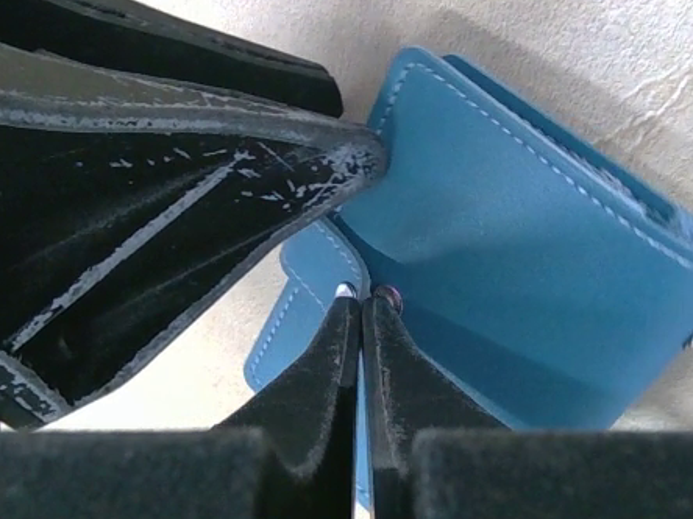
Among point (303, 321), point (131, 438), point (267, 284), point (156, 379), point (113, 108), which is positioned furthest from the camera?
point (156, 379)

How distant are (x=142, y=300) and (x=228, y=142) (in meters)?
0.036

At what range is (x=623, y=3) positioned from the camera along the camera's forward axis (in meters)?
0.121

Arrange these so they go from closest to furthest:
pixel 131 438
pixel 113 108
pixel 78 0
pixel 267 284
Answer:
pixel 131 438
pixel 113 108
pixel 78 0
pixel 267 284

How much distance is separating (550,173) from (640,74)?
2.5cm

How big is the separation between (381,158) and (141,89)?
52 mm

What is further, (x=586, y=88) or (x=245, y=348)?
(x=245, y=348)

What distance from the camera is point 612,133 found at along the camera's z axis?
0.422ft

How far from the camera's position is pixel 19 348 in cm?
11.5

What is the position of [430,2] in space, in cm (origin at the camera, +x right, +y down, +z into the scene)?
(1.8, -5.5, 14.4)

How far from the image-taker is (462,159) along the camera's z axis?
0.134 meters

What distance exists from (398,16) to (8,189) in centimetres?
8.8

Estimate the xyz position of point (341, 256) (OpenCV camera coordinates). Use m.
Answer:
(-0.001, -0.001, 0.155)

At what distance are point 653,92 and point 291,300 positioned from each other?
0.308 ft

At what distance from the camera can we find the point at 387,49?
0.503 ft

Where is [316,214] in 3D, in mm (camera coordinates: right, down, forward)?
(-6, -9, 142)

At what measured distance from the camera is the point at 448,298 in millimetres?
145

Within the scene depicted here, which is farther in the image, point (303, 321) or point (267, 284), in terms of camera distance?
point (267, 284)

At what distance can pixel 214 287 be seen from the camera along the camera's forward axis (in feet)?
0.442

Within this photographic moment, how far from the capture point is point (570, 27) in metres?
0.127

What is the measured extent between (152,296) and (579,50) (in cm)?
9.5

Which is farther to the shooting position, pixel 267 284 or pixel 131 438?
pixel 267 284

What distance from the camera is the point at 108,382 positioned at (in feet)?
0.414
